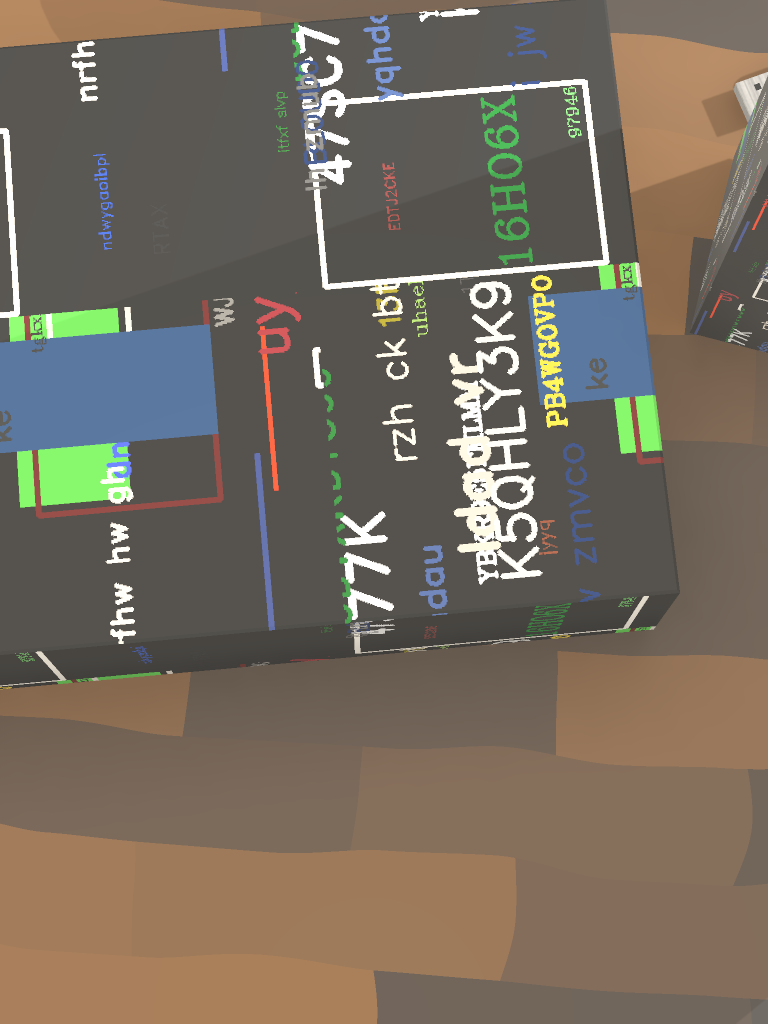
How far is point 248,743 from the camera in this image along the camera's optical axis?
61.8 centimetres

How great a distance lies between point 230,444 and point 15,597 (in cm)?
6.7

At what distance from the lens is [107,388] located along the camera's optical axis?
581 millimetres

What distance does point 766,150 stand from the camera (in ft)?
1.75

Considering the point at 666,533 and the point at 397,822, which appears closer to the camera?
the point at 666,533

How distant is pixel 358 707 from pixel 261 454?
0.276 ft

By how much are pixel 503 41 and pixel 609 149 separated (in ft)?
0.14

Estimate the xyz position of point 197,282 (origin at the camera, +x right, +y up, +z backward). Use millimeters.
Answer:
(-49, 60, -588)

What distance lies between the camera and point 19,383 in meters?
0.58

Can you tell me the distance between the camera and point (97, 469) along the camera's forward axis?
57.6 cm

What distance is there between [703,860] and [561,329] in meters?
0.15

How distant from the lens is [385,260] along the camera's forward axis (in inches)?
23.20

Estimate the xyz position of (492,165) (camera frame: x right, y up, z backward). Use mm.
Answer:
(29, 91, -595)

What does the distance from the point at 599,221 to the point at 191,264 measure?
0.353ft

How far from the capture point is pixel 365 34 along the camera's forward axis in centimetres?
60.3

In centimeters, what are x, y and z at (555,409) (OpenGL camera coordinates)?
(4.4, 2.6, -58.1)

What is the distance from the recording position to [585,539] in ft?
1.88

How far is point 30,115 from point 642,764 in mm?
240

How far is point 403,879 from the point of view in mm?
610
